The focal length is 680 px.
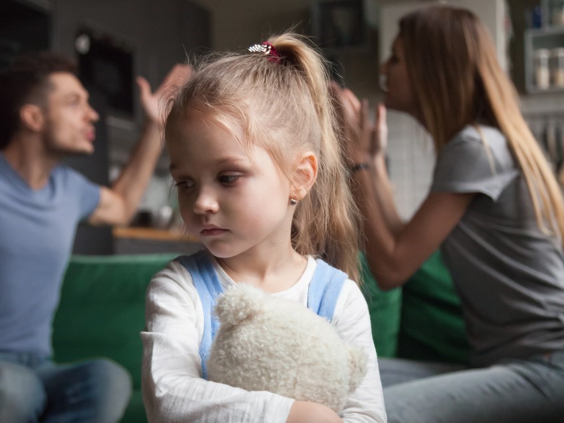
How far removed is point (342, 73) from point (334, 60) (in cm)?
5

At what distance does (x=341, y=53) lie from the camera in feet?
16.9

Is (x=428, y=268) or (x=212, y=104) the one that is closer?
(x=212, y=104)

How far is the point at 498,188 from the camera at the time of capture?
1.30 m

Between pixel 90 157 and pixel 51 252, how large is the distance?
5.21 ft

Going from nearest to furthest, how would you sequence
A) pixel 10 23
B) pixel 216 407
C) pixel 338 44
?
pixel 216 407 → pixel 10 23 → pixel 338 44

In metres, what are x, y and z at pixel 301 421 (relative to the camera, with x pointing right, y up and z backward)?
(0.02, -0.18, -0.59)

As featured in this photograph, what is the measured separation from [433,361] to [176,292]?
4.29 feet

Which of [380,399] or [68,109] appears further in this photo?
[68,109]

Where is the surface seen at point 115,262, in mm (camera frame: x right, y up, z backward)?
(-498, -154, -2025)

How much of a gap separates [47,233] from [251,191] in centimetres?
120

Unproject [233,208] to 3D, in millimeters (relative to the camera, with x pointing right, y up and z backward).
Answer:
(-46, 3, -660)

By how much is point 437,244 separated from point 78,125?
1101 mm

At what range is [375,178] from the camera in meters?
1.28

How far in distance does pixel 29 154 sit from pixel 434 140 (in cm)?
107

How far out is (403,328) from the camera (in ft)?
6.26

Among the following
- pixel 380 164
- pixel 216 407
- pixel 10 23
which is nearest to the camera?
pixel 216 407

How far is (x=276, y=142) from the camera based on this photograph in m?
0.70

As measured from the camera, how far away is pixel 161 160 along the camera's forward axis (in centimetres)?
510

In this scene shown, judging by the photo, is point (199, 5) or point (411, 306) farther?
point (199, 5)

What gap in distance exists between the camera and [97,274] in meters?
2.00

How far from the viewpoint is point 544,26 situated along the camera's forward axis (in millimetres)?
4701

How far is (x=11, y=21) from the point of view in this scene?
11.8ft
